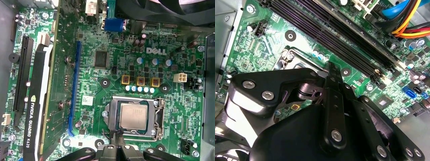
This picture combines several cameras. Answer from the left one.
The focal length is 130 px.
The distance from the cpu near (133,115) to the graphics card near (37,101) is 10.8cm.
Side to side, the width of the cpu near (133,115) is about 3.1cm.
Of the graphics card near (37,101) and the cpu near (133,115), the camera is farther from the cpu.
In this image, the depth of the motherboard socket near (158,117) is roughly 16.3cm.
